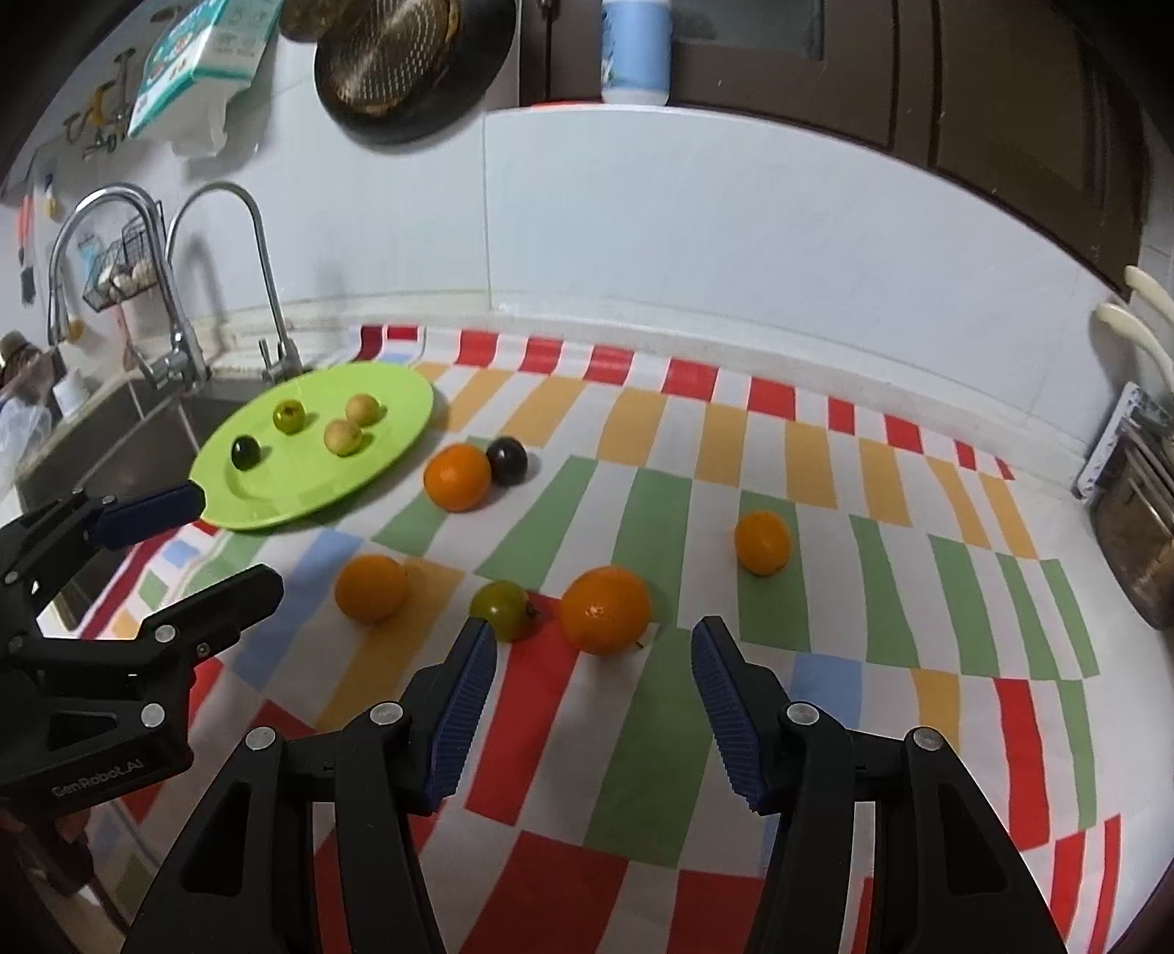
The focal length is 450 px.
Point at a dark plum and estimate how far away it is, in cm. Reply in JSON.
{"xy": [507, 459], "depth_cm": 27.2}
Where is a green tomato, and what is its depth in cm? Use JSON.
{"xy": [503, 609], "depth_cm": 19.0}
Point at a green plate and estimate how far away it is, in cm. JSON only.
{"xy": [400, 396], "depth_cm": 34.3}
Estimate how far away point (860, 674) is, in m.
0.19
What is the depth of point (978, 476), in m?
0.31
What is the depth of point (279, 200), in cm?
35.8
